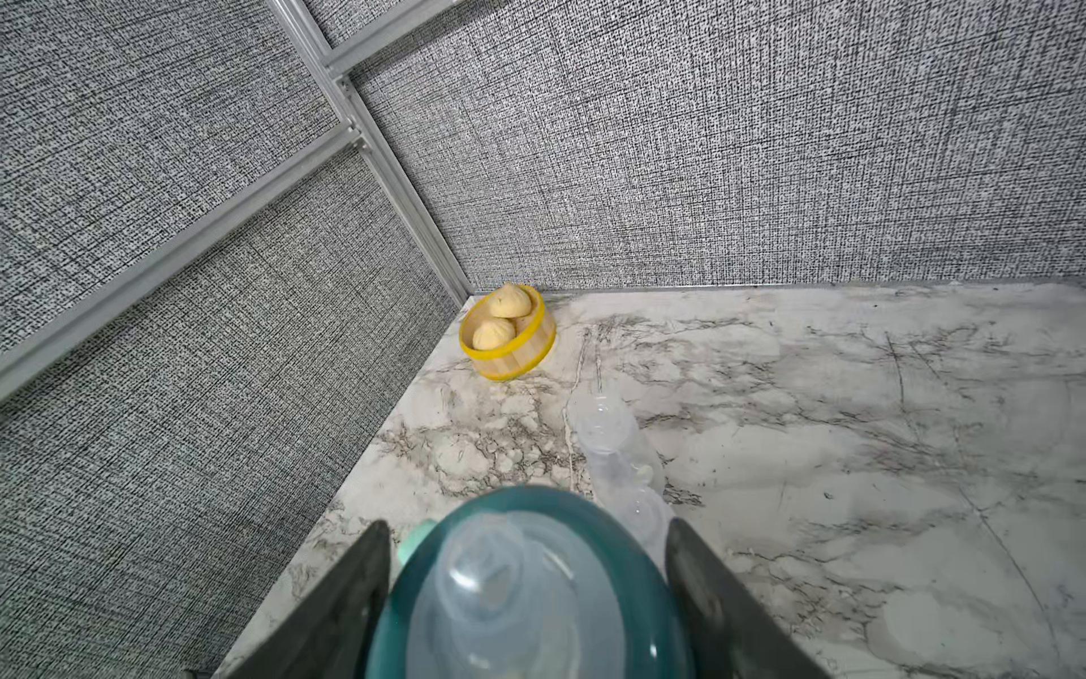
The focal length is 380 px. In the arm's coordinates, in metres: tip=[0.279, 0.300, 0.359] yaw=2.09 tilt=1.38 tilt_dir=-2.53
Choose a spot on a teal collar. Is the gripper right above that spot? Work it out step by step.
Teal collar: at (412, 618)
Where the gripper would land: (531, 546)
Error right in the picture ≈ -0.017 m
Error up in the picture ≈ -0.018 m
Picture right, in the arm's axes = (cos(yaw), sin(yaw)) = (cos(2.09), sin(2.09)) = (-0.496, 0.868)
Picture up, in the arm's axes = (-sin(yaw), cos(yaw)) = (-0.868, -0.496)
Move = error right × picture right + error up × picture up = -0.017 × (-0.496, 0.868) + (-0.018) × (-0.868, -0.496) = (0.024, -0.006) m
New position = tip + move = (0.279, 0.300) + (0.024, -0.006) = (0.303, 0.294) m
Distance to move = √(0.024² + (-0.006)²) = 0.025 m
Lined up (within 0.02 m)? 0.025 ≥ 0.02, so no
